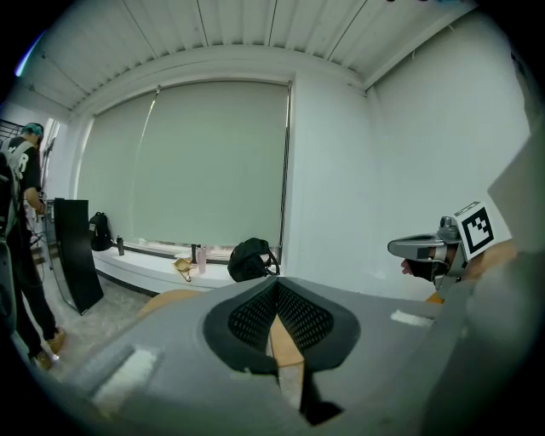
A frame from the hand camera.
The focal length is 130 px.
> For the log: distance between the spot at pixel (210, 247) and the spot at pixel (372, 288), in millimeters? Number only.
1927
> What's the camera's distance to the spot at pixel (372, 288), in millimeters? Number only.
1131
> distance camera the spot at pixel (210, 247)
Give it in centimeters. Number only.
139.3
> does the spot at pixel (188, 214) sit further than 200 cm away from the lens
no
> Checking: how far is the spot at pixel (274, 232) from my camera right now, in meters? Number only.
1.304
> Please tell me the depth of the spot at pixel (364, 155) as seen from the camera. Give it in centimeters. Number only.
114.2
